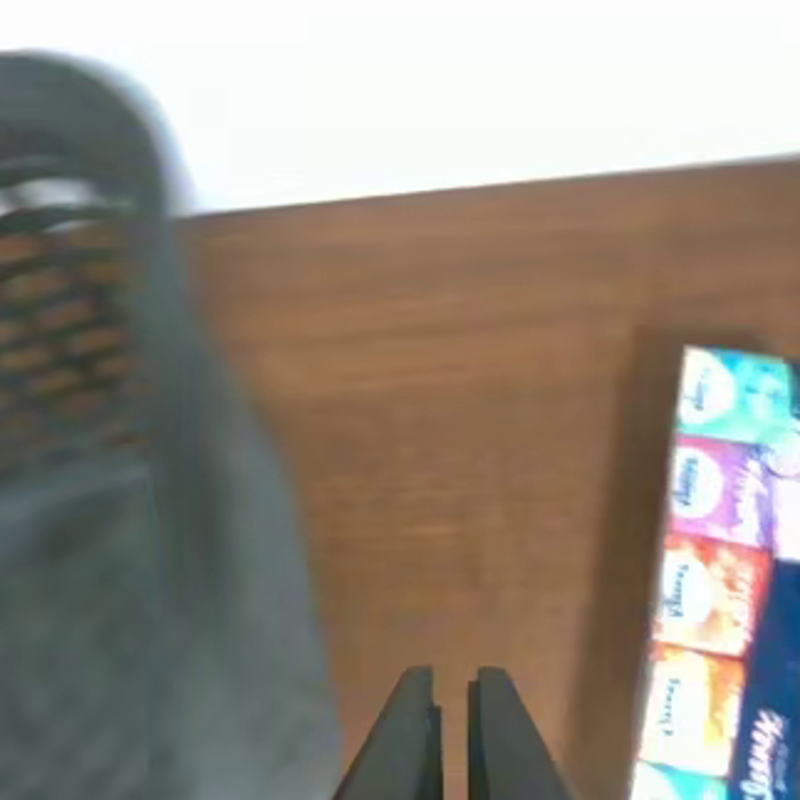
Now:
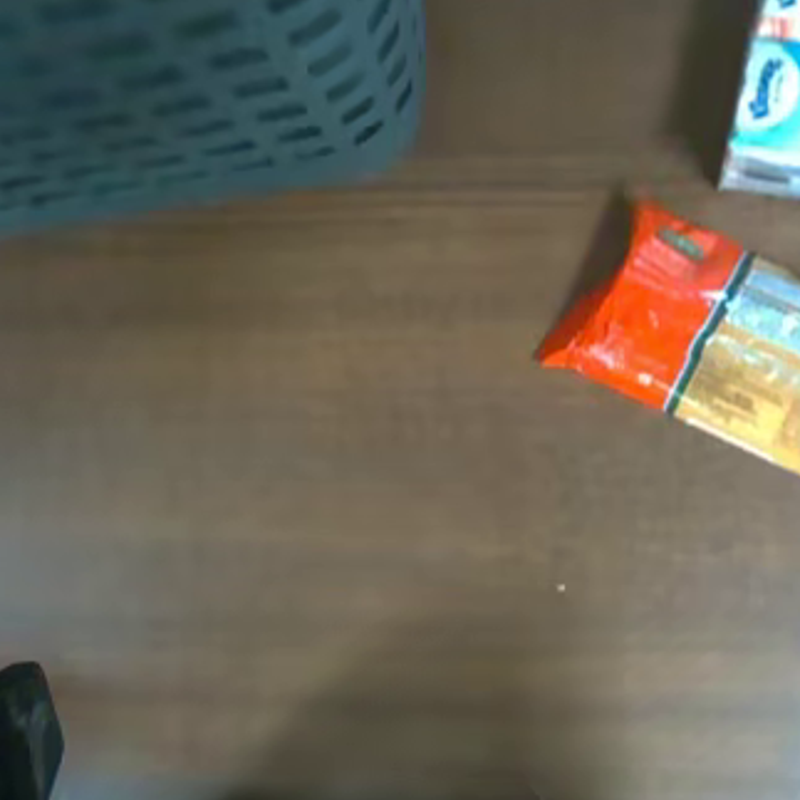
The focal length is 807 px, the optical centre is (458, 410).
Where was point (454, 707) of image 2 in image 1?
out of view
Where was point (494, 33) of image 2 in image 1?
[387, 665]
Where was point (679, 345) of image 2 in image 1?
out of view
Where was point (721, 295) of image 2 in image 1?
out of view
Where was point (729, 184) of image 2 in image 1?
out of view
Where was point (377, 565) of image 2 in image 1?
out of view
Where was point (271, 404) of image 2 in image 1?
out of view
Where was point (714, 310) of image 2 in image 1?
out of view
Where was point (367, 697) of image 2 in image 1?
out of view
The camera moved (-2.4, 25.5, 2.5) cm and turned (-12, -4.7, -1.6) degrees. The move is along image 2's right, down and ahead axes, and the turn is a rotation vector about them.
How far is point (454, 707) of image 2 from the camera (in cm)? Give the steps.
In image 1: out of view, so can't triangulate
Depth ~ 38.9 cm
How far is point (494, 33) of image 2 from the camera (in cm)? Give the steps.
In image 1: (387, 665)
Lens distortion: small
With the camera's turn undone = (387, 665) rotated by (12, 4.7, 1.6) degrees = (451, 486)
Shift in y = 486 - 33 = 453 px
Pixels from centre = 486 - 410 = 76 px
Depth = (focal length * move down - pixels from centre * move ahead) / shift = (807 * 25.5 - 76 * 2.5) / 453 = (20578.5 - 190) / 453 = 20388.5 / 453 = 45.0 cm
